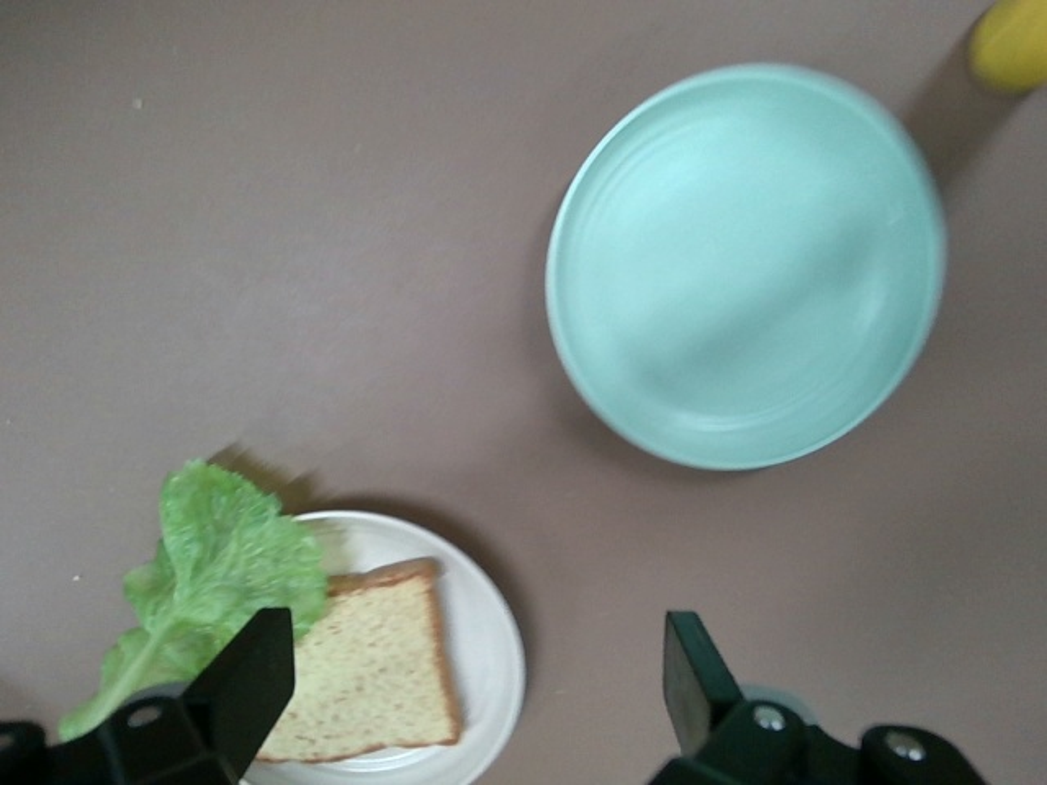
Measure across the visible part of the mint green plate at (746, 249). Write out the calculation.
Real span ≈ 19.8 cm
Edge pixels: (610, 132), (881, 402)
Apparent span = sqrt((881 - 610)^2 + (402 - 132)^2) = 383 px
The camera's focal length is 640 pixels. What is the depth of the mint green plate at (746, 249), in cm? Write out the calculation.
Depth = focal length * real span / apparent span = 640 * 19.8 / 383 = 33.1 cm
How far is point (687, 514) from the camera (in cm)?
36.9
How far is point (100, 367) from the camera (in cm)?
35.0
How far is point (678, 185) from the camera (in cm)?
32.8
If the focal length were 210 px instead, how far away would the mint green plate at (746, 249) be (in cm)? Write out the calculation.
Depth = focal length * real span / apparent span = 210 * 19.8 / 383 = 10.9 cm
